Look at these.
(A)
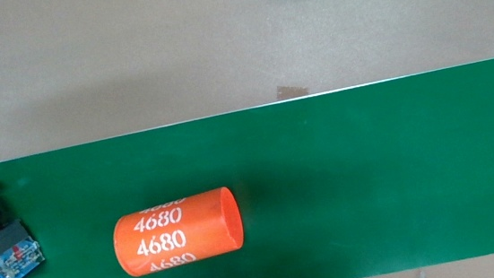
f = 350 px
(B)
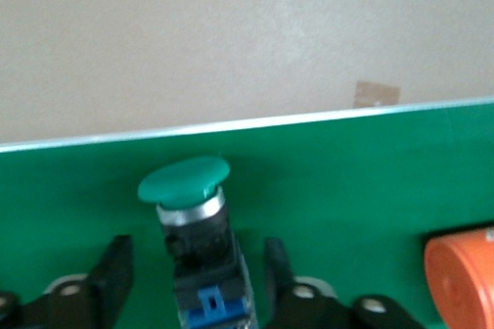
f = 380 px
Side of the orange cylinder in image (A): left.
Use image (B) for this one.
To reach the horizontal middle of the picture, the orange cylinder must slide left.
